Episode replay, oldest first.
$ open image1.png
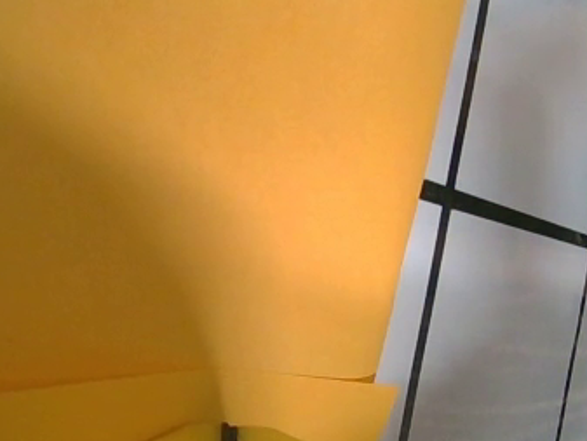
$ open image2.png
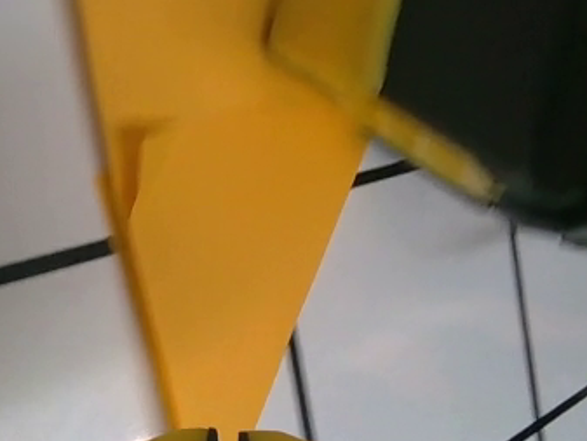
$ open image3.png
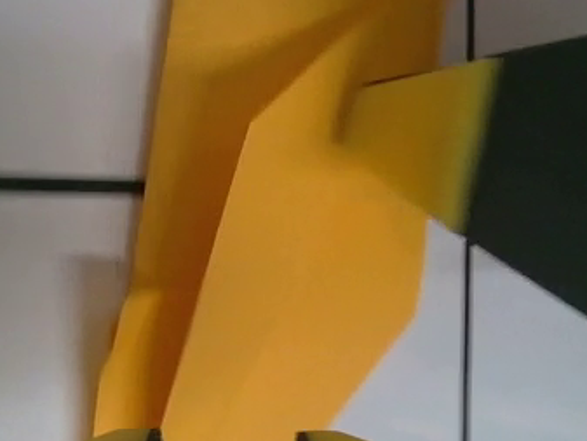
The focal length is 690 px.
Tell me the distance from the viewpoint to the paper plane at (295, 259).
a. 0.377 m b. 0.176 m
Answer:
b.
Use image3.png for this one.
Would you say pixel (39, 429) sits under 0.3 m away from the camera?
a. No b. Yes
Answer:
b.
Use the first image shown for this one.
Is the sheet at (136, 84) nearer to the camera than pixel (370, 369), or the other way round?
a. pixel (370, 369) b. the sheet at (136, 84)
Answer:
b.
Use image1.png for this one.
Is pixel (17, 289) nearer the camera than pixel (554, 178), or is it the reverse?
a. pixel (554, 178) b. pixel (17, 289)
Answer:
b.
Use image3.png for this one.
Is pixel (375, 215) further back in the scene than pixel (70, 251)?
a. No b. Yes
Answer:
b.
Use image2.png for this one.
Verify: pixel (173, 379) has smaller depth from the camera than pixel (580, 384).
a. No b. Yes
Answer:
b.
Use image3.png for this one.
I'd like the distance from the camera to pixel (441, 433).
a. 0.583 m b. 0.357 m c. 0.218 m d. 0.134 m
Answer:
c.
